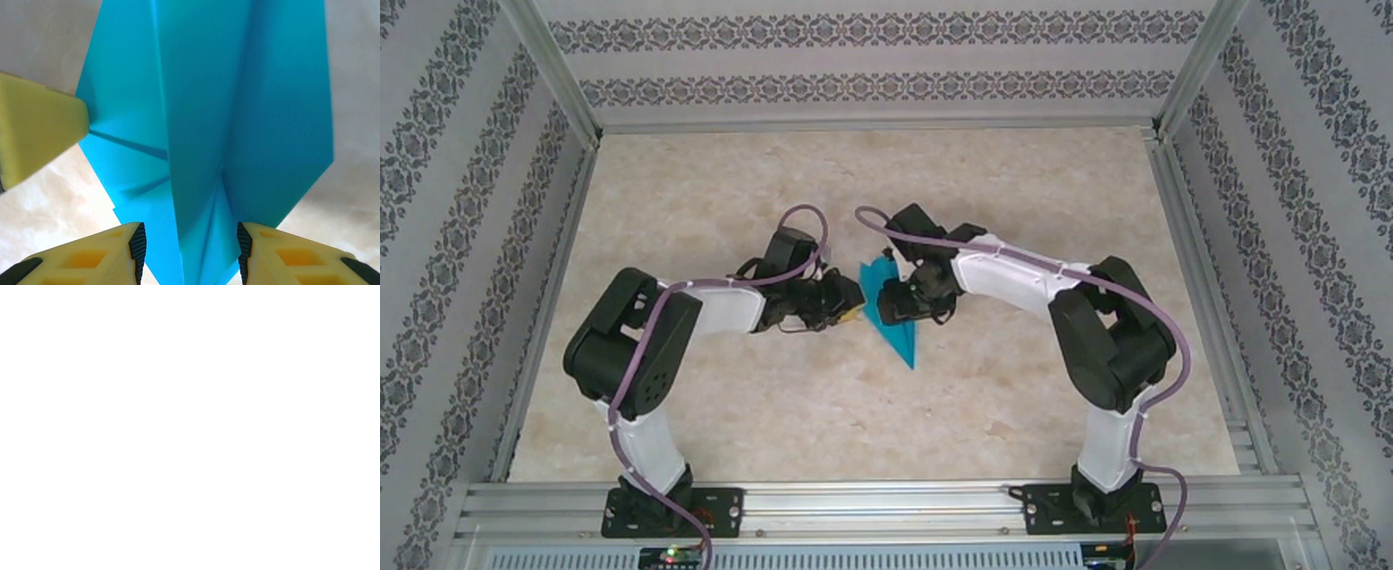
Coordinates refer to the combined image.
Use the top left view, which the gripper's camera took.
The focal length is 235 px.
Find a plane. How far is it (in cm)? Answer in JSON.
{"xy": [279, 118], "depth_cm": 10.2}
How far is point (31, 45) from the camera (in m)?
0.13
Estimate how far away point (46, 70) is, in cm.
12.9
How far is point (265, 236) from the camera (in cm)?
7.6
